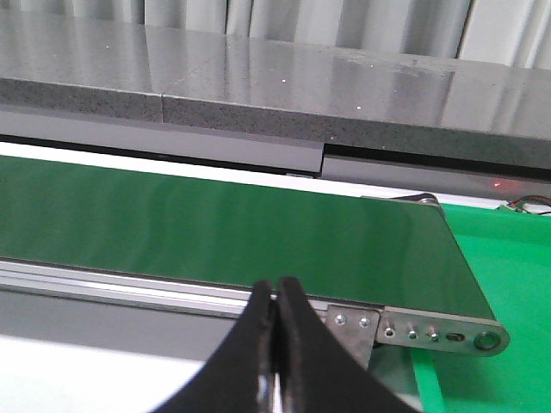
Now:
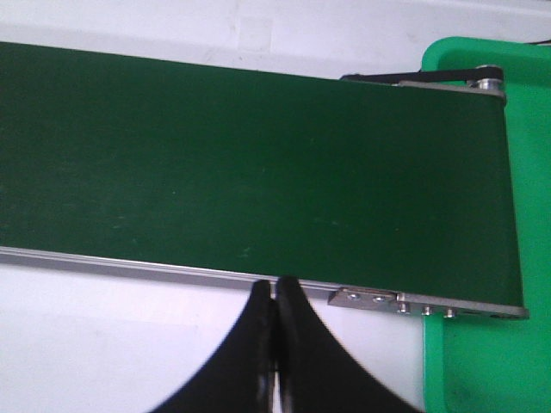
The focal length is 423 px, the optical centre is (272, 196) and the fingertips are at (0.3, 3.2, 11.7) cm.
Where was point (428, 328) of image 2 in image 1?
[422, 376]
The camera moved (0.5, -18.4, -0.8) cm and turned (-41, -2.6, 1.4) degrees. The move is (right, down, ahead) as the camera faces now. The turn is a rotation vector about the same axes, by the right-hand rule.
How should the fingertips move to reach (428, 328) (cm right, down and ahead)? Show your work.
Same point in image 1: (422, 376)
Lens distortion: small
With the camera's turn undone = (422, 376) rotated by (41, 2.6, -1.4) degrees = (440, 55)
Parallax in y = 55 - 328 = -273 px
Pixels from centre = 55 - 196 = -141 px
Depth = (focal length * move down - pixels from centre * move ahead) / parallax = (423 * (-18.4) - (-141) * (-0.8)) / (-273) = (-7783.2 - 112.8) / (-273) = -7896 / (-273) = 28.9 cm
Right of the camera: about 10.5 cm
Down from the camera: about 8.9 cm
Offset = (right, down, depth) - fingertips = (10.5, 8.9, 28.9) - (0.3, 3.2, 11.7) = (10.2, 5.7, 17.2) cm
Would closing now pinch that exact spot? no
